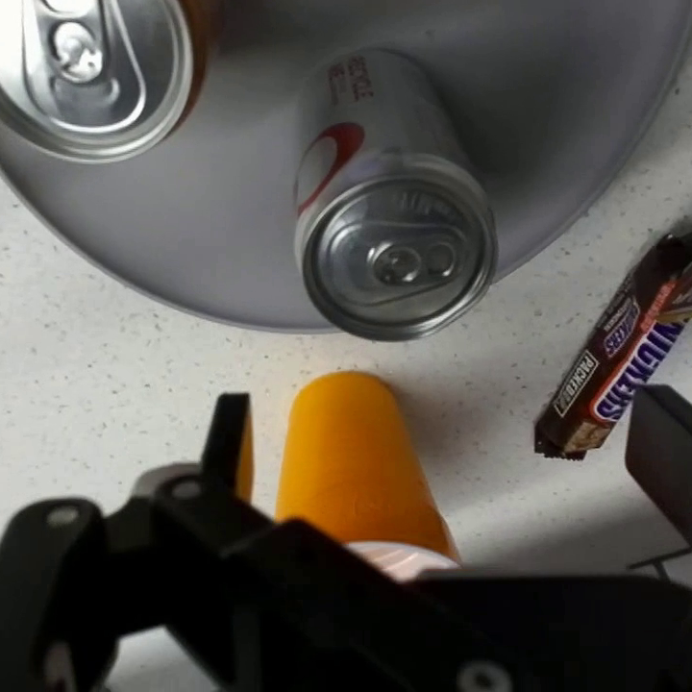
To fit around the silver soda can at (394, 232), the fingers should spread 47 mm.
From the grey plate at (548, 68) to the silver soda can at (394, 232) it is 130 mm.
